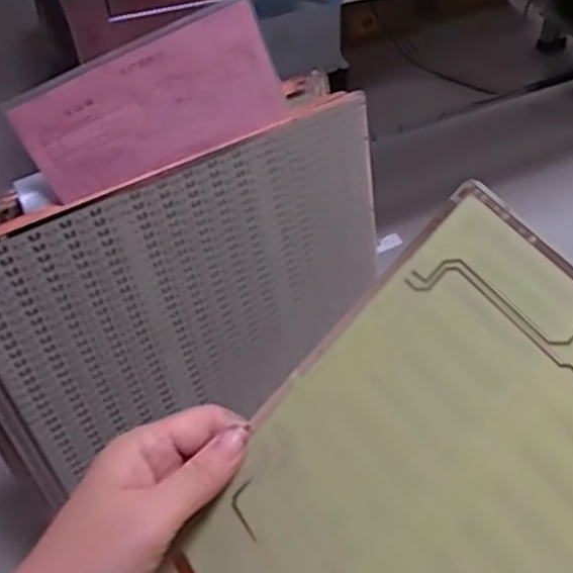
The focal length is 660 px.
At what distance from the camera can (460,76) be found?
5.419 feet

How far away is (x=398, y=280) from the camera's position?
1.059 feet

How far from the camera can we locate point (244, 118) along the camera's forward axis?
2.041 feet

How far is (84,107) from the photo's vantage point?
1.801 ft

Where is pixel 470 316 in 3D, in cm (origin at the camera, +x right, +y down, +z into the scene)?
(8.6, 1.4, 30.1)

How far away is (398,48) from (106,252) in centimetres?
123.3

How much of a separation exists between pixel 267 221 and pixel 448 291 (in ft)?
1.36

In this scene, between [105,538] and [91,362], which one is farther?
[91,362]

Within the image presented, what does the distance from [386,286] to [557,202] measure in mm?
1051

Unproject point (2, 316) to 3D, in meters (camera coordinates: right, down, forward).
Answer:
(-0.229, 0.018, 0.619)

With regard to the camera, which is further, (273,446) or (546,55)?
(546,55)

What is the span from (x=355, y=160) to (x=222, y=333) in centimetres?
23.2

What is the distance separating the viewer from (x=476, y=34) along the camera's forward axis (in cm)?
160.2

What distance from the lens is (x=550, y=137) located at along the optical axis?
4.480ft

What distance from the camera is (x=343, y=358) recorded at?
1.084ft

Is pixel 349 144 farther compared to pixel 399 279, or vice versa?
pixel 349 144

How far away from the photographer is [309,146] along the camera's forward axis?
0.68 meters

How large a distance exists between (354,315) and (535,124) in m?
1.23

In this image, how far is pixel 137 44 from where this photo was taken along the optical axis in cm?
54.6

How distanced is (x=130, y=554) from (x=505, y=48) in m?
1.64

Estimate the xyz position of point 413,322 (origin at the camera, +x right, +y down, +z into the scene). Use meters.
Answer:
(0.062, 0.016, 0.316)

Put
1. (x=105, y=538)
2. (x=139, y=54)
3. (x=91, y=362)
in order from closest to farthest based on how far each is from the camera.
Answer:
(x=105, y=538) → (x=139, y=54) → (x=91, y=362)

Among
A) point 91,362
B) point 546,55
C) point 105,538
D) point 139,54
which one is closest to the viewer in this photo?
point 105,538
